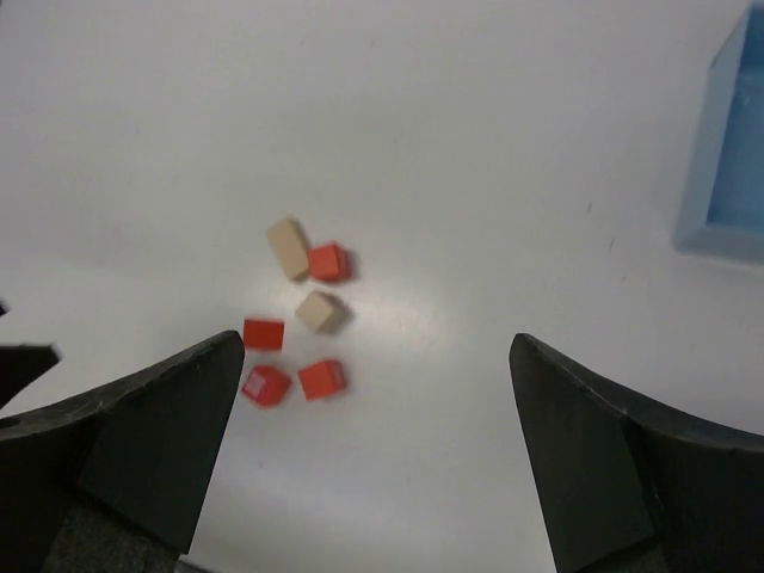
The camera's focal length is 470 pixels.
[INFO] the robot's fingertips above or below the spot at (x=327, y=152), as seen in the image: below
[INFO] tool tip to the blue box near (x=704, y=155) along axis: 21 cm
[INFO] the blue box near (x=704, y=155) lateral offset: right by 23 cm
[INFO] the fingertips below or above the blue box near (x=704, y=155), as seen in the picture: below
